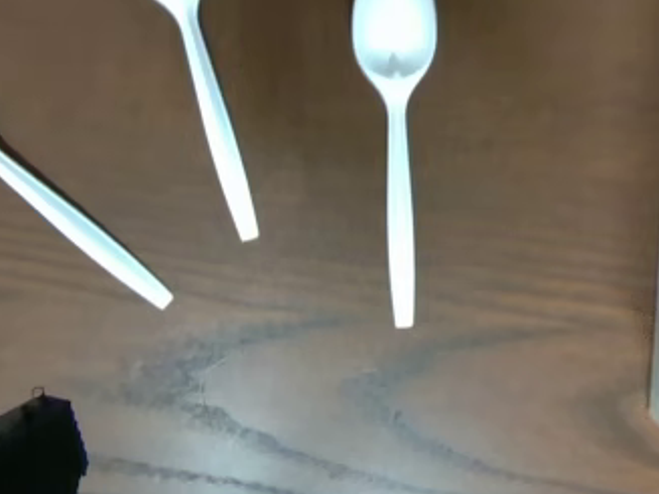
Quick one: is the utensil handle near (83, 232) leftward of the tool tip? yes
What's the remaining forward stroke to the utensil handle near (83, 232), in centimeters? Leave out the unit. 18.0
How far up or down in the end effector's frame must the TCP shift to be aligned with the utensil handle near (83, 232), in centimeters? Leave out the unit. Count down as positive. 6.5
